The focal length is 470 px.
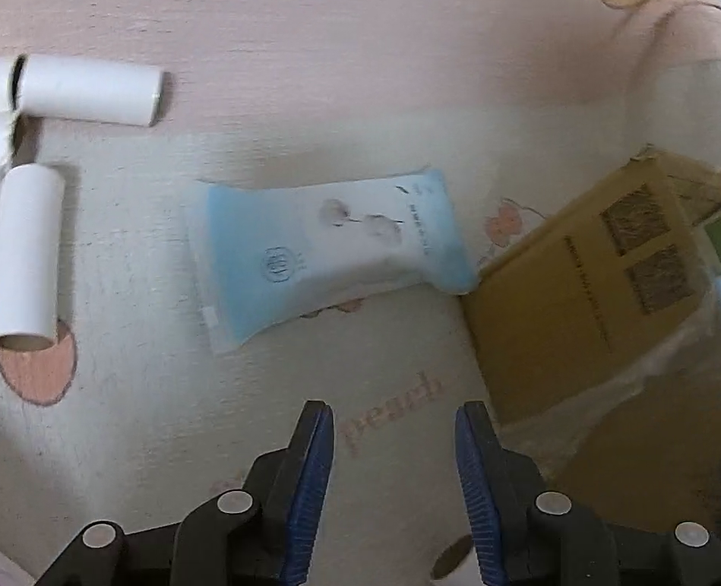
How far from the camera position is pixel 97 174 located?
27.0 centimetres

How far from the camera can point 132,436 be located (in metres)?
0.233

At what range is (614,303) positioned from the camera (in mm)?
229

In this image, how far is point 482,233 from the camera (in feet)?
1.285

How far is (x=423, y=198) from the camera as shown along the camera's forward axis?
0.316m

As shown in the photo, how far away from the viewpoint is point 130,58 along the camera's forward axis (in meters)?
0.297

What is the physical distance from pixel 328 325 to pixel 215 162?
5.52 inches

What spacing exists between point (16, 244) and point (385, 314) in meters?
0.250

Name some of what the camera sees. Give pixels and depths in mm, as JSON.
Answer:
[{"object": "cream Hello Kitty bedspread", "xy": [144, 398], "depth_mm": 244}, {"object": "blue wipes pack", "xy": [328, 252], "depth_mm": 284}]

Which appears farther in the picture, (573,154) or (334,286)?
(573,154)

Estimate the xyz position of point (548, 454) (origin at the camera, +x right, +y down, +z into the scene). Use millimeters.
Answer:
(126, 111, 286)

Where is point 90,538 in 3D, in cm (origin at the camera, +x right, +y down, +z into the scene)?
(-5.1, 4.5, 6.7)

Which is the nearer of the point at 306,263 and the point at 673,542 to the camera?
the point at 673,542

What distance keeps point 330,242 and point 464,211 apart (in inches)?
6.11

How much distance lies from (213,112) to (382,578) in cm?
35.1

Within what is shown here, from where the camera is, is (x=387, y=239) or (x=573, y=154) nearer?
(x=387, y=239)

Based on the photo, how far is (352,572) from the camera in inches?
10.64

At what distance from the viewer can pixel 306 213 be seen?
0.950 ft
